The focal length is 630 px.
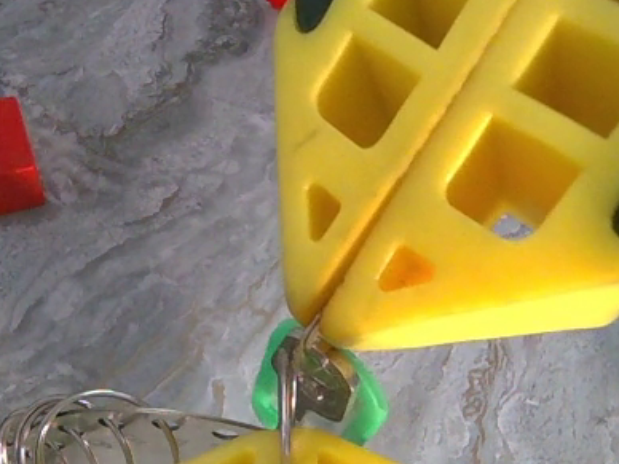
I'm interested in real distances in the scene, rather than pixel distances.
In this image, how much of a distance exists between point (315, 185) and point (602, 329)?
0.312m

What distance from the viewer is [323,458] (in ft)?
0.268

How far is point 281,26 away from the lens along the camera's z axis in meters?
0.077

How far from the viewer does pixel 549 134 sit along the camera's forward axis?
62mm

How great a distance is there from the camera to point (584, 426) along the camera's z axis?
0.988 feet

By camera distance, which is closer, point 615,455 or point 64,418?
point 64,418

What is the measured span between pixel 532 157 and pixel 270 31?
43.0 cm

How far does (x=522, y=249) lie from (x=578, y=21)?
2.2 cm

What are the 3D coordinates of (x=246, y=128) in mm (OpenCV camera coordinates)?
(-40, -66, 396)

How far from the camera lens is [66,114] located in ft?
1.249

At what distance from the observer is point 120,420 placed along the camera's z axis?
0.271m

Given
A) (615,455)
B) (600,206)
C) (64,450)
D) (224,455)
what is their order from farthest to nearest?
1. (615,455)
2. (64,450)
3. (224,455)
4. (600,206)

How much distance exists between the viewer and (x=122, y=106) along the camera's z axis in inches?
15.45

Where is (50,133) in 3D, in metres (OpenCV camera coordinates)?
(-0.157, -0.060, 0.368)

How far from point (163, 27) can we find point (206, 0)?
0.168ft

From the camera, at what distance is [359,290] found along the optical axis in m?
0.072

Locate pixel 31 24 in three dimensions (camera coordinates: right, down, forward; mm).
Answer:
(-198, -147, 432)

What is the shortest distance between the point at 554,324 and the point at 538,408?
0.255 meters

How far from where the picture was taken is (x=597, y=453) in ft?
0.962

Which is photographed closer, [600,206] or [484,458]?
[600,206]

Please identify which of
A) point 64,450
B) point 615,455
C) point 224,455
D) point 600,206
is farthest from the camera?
point 615,455

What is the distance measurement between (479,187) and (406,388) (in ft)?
0.789

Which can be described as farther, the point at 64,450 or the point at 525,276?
the point at 64,450
